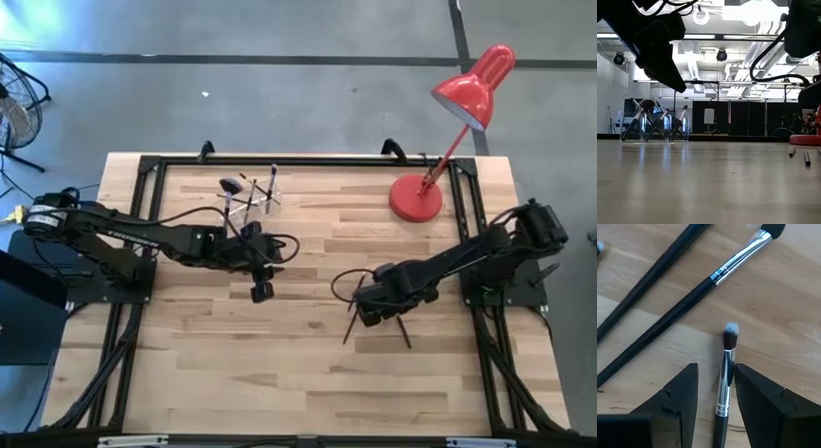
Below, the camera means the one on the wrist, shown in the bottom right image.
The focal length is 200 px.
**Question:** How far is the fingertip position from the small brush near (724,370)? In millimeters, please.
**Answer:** 3 mm.

